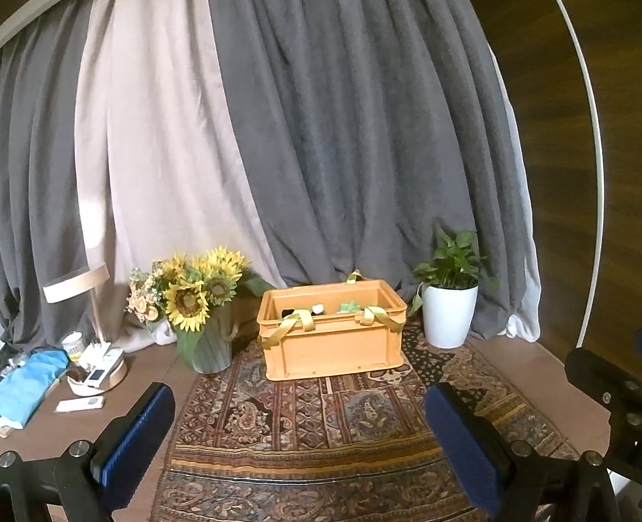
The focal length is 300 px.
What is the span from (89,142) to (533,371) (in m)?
1.23

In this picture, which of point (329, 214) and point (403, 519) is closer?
point (403, 519)

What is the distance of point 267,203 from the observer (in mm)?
734

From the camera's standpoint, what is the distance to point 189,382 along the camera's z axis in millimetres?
591

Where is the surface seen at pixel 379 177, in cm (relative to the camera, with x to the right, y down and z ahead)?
(13.3, -19.3, 66.6)

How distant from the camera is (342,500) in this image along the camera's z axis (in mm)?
308

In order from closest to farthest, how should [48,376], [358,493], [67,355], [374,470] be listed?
[358,493], [374,470], [48,376], [67,355]

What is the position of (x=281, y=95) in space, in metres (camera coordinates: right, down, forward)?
(-0.084, -0.386, 0.624)

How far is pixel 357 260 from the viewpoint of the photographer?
776 millimetres

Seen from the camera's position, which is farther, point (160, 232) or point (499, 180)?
point (160, 232)

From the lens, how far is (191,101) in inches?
23.60

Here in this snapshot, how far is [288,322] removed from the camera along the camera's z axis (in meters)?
0.55

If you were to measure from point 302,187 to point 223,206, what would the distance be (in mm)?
190

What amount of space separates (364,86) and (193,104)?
391 millimetres

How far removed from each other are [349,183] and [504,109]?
459 millimetres

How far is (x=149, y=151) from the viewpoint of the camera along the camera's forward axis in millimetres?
624

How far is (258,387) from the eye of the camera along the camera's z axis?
1.871 feet

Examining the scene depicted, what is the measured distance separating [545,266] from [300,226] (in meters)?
0.62

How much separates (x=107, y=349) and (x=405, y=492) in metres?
0.77

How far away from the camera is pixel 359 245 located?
2.502ft

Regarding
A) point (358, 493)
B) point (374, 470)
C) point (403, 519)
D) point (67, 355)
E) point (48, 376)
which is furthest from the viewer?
point (67, 355)

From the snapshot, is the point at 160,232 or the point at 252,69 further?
the point at 160,232

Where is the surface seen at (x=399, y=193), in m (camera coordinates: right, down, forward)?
(0.204, -0.176, 0.755)
